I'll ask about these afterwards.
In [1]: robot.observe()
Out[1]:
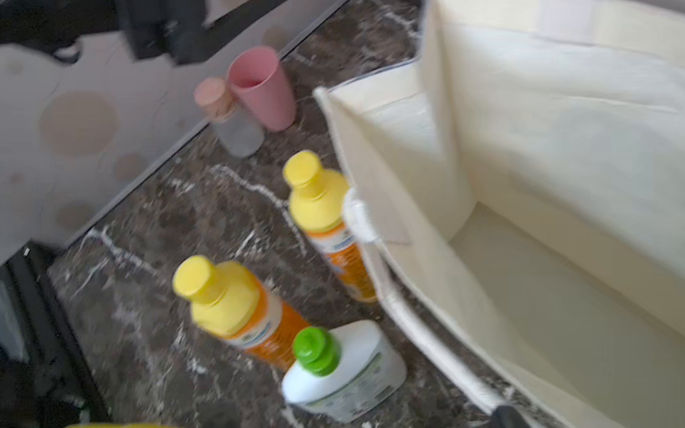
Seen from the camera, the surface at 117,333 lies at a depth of 600 mm.
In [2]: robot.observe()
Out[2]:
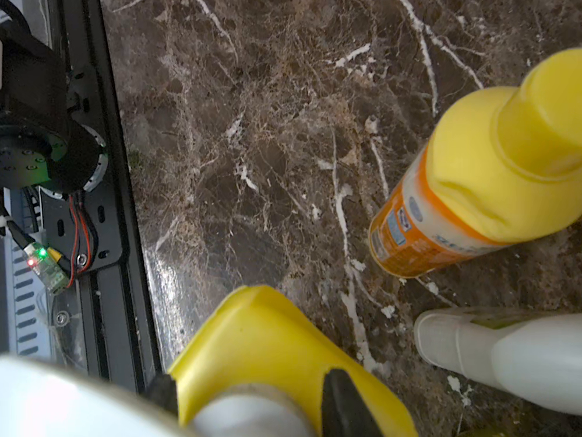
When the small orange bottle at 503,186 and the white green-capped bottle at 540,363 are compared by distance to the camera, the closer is the small orange bottle.
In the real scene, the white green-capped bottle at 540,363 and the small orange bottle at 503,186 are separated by 84 mm, point to point.
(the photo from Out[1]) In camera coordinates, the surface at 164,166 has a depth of 717 mm.
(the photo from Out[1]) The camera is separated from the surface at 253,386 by 515 mm.
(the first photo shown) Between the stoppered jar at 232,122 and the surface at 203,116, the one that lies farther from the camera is the surface at 203,116.
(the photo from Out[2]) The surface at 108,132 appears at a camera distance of 367 mm.
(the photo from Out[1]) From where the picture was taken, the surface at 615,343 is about 422 mm away.
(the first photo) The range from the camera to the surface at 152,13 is 229 mm.
